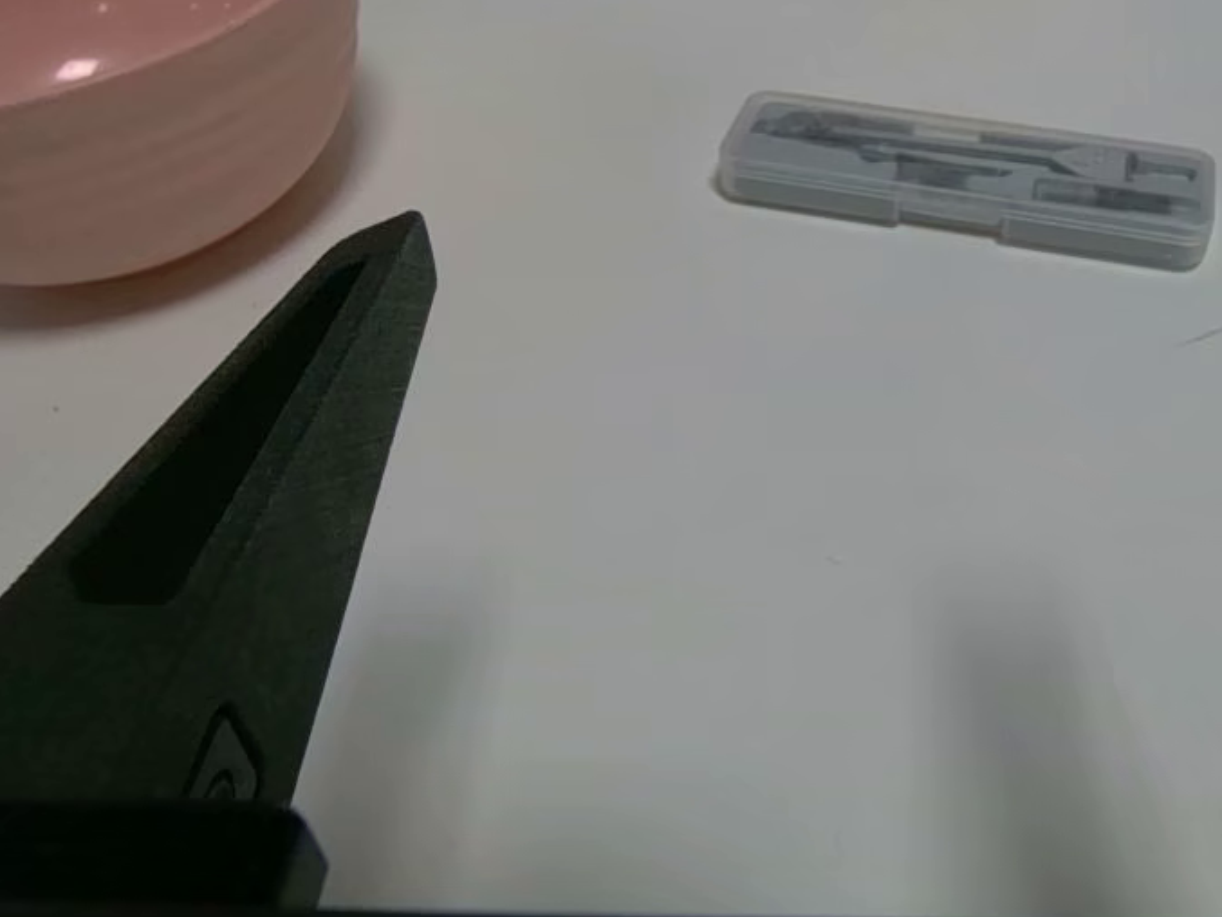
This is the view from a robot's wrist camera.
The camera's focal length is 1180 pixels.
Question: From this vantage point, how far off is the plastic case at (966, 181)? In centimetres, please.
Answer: 30.5 cm

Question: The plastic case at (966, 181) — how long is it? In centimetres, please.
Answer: 12.9 cm

